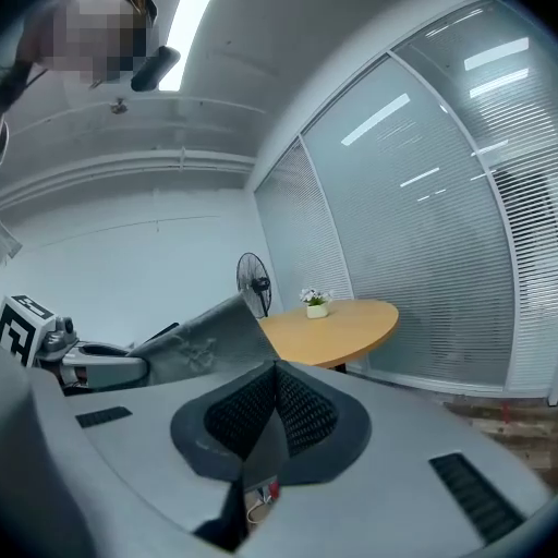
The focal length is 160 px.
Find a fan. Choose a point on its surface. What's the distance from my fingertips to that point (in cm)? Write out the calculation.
Where the fingertips would meet: pixel (265, 357), depth ≈ 10.7 cm
Fan: pixel (252, 274), depth ≈ 190.8 cm
Ahead = object depth − fingertip depth = 190.8 − 10.7 = 180.1 cm
Right of the fingertips ≈ -27.1 cm
Down from the fingertips ≈ -12.9 cm
Total distance = √(ahead² + right² + down²) = √(180.1² + (-27.1)² + (-12.9)²) = 182.6 cm
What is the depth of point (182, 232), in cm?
191.8
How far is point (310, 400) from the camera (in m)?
0.069
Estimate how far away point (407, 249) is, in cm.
86.0
